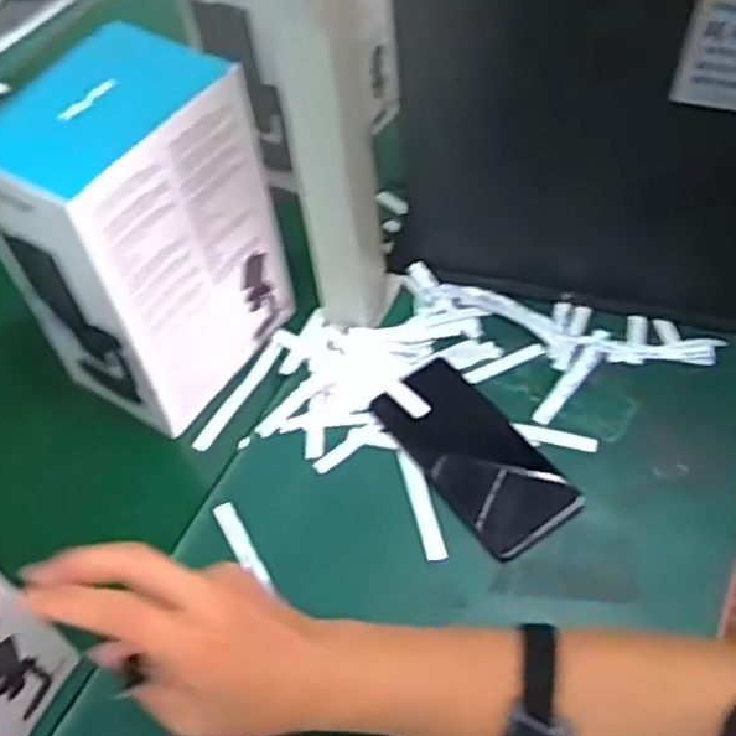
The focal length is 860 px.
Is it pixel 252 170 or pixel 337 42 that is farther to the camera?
pixel 252 170

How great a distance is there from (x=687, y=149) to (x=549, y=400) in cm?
19.9

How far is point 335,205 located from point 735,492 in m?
0.340

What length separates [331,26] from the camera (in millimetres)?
495

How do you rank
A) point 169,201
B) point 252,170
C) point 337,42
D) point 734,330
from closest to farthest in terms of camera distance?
point 337,42 < point 169,201 < point 252,170 < point 734,330

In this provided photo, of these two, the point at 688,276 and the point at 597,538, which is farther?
the point at 688,276

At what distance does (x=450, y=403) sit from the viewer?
2.120ft

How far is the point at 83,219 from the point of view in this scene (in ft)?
1.631

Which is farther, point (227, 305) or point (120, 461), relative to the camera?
point (120, 461)

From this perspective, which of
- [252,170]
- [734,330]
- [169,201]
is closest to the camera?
[169,201]

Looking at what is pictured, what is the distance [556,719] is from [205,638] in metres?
0.186

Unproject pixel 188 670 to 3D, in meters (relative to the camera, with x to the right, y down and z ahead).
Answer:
(-0.090, 0.152, 0.428)

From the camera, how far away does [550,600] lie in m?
0.559

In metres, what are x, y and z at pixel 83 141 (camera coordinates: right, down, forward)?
(-0.183, -0.145, 0.563)

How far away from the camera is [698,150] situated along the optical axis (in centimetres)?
59.0

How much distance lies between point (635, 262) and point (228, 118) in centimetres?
32.8

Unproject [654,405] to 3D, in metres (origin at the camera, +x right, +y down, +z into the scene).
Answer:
(0.213, 0.028, 0.639)

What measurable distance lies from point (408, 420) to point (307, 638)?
0.747 feet

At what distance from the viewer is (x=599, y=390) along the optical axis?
654mm

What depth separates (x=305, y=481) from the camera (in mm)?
626

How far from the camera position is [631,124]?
23.91 inches

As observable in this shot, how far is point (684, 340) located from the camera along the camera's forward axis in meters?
0.669

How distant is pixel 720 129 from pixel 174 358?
1.310 ft
